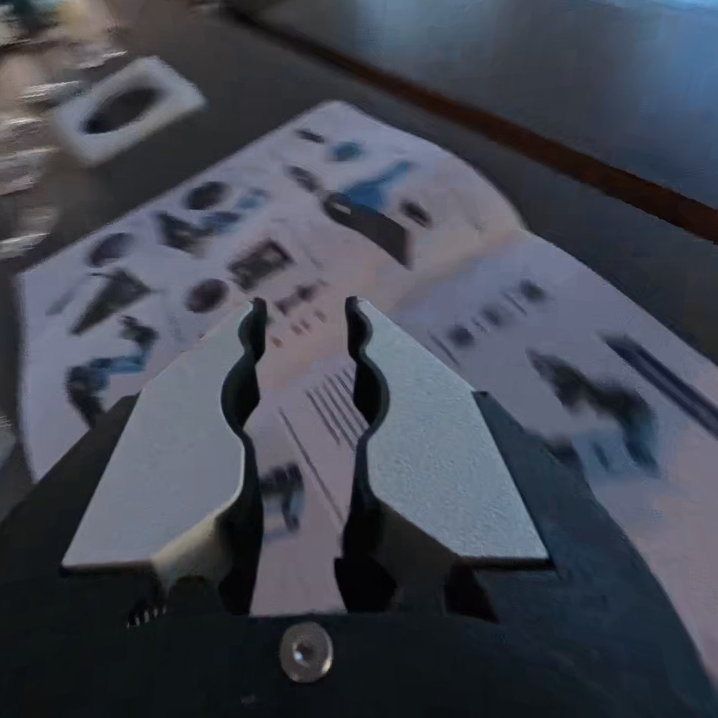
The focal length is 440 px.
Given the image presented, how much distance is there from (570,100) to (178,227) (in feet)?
0.916

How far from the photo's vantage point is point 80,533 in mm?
63

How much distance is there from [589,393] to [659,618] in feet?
0.500

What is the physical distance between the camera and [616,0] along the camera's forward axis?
109.2 centimetres

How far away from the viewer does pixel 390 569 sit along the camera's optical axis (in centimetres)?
7.7

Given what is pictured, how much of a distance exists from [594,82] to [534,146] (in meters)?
0.073

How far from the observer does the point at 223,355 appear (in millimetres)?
103

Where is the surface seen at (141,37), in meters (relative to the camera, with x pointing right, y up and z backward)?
(-0.266, 0.388, -0.491)

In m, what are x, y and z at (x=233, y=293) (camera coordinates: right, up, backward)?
(-0.075, 0.038, -0.245)

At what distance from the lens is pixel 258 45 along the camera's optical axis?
425mm

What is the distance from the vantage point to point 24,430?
0.739ft

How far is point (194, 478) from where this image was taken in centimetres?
7.4

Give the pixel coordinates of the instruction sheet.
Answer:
[385,215]

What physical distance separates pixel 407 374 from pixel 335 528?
0.362ft

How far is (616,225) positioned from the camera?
247mm
